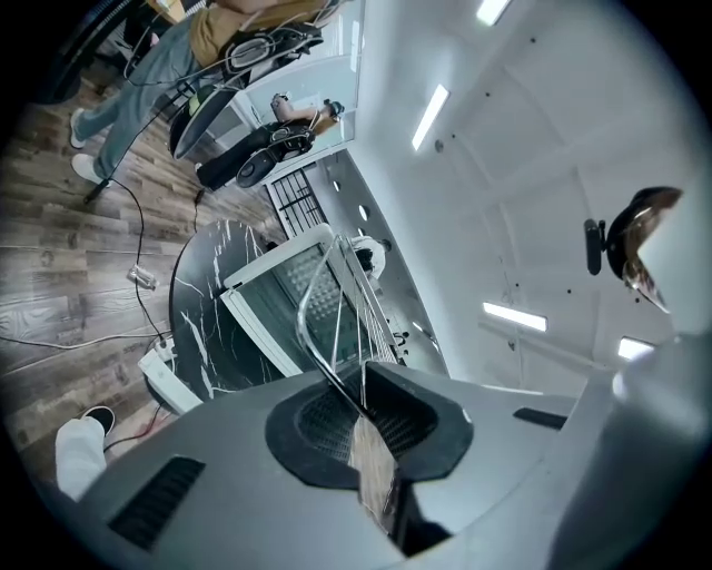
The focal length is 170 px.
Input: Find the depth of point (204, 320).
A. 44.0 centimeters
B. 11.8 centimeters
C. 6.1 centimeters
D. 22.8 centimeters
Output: D.
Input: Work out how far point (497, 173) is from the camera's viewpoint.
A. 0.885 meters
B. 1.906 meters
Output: B.
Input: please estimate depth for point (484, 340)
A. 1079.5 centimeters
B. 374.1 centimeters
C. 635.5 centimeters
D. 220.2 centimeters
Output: B.
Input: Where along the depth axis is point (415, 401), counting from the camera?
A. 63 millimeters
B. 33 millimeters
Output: A.
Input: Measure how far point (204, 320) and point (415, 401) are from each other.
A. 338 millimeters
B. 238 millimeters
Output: A.
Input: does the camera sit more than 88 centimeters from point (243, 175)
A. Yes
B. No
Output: A.
